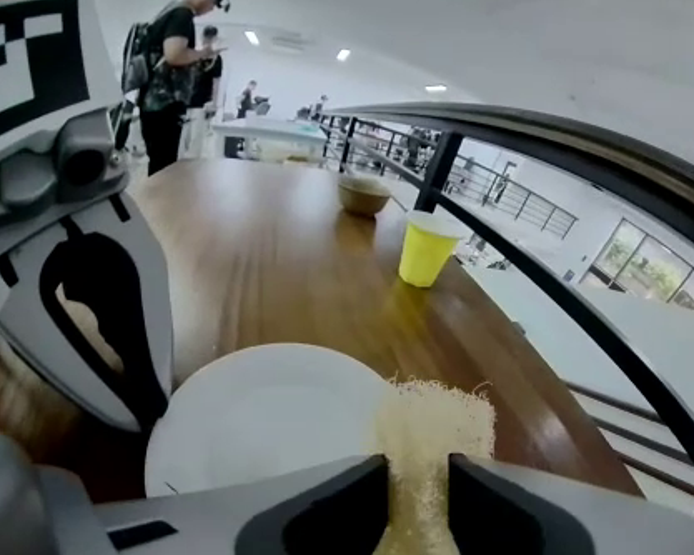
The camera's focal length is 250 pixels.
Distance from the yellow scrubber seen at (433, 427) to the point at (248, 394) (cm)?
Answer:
12.3 centimetres
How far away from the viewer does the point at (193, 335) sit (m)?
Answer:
0.200 metres
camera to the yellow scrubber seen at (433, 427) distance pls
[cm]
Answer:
10.1 centimetres
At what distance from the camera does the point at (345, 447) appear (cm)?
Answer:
13.1 centimetres
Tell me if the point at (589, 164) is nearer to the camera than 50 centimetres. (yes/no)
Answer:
yes
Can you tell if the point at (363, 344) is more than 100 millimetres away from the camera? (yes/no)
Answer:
yes
